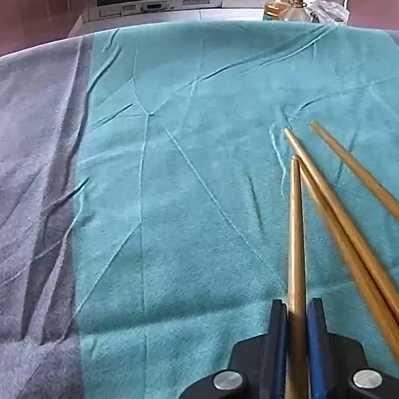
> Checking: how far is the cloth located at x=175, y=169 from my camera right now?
7.3 inches
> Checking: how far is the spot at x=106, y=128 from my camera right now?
8.3 inches
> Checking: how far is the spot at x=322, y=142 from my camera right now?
7.8 inches
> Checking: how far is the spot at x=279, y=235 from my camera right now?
6.3 inches
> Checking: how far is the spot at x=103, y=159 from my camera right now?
7.6 inches
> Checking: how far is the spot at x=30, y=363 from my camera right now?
4.8 inches
